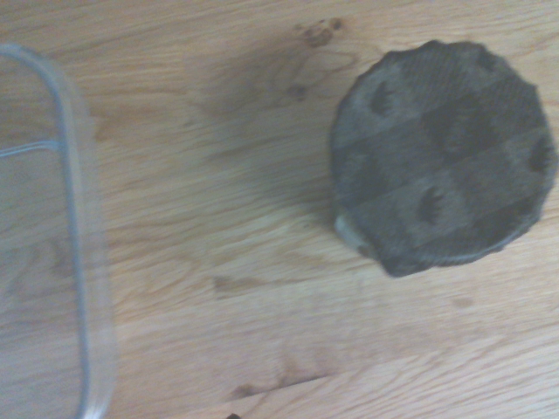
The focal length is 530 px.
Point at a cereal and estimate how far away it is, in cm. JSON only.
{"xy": [442, 155], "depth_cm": 22.4}
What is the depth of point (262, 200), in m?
0.31
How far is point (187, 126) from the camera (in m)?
0.31
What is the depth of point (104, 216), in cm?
30.0
